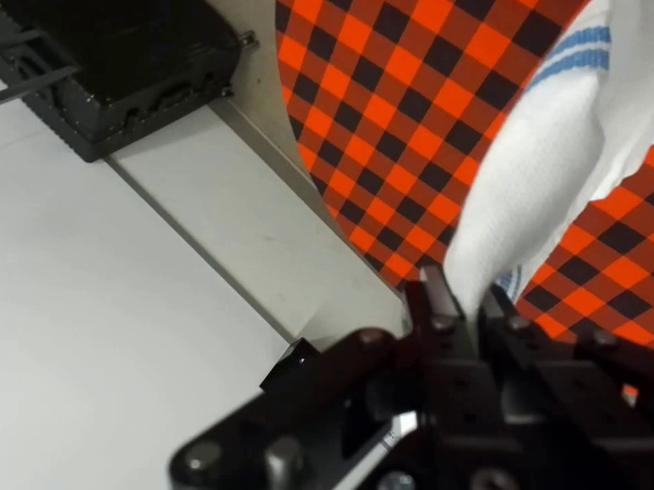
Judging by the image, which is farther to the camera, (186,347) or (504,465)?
(186,347)

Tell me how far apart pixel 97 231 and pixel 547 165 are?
1.512 metres

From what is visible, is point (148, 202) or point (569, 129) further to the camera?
point (148, 202)

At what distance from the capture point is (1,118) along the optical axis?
1.517 meters

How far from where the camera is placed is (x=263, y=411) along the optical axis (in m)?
0.097

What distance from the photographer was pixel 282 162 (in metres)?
1.954

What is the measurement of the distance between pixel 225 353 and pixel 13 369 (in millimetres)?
513

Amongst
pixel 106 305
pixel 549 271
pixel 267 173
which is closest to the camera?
pixel 549 271

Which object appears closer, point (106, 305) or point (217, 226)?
point (106, 305)

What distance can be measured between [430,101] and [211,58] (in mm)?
1182

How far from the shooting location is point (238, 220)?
173.8cm

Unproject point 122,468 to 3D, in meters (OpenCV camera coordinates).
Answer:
(-0.494, 0.543, 1.243)

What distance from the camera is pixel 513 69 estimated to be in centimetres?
59.9

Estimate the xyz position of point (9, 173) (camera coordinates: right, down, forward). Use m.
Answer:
(-0.883, -0.199, 1.451)

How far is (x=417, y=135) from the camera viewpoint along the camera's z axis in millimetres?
724

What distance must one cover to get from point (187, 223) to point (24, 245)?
444mm

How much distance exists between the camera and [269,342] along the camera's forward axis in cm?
156.9

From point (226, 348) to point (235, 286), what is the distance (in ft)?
0.694

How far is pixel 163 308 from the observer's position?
1.469m

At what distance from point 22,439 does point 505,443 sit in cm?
138.6

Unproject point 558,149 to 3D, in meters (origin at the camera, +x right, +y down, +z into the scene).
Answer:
(0.078, -0.032, 0.163)

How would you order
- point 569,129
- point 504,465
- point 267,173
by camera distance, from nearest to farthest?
point 504,465 → point 569,129 → point 267,173

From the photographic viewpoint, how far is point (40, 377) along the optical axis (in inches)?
49.52
